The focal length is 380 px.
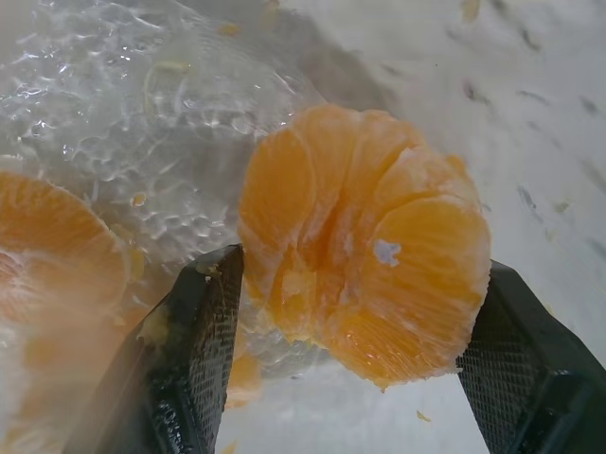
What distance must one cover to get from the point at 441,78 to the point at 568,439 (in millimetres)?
91

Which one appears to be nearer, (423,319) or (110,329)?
(423,319)

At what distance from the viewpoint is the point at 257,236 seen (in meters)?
0.091

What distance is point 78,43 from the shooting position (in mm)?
95

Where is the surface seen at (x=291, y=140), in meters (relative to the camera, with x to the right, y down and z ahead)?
(-0.002, -0.019, 0.080)

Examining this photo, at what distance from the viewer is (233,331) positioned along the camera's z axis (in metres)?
0.098

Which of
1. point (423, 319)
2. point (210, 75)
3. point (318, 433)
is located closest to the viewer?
point (423, 319)

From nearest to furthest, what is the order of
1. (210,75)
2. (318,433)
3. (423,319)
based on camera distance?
(423,319) < (210,75) < (318,433)

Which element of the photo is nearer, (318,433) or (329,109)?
(329,109)

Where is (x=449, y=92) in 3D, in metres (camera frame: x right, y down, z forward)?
(0.043, -0.040, 0.107)

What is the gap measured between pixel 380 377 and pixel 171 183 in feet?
0.240

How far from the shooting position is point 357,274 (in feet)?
0.258

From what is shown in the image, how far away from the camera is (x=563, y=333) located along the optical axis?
2.58 inches

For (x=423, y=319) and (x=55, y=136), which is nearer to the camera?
(x=423, y=319)

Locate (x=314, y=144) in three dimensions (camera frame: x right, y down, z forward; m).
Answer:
(0.003, -0.018, 0.078)

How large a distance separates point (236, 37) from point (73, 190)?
0.060 metres

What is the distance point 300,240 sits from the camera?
0.084 metres

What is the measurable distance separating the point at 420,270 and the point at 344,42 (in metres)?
0.069

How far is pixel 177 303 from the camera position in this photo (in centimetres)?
7.2

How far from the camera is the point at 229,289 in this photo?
0.089 meters

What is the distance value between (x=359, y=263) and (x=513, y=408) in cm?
3.9

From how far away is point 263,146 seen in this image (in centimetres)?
8.5

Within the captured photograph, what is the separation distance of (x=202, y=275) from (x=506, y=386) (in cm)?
6.4
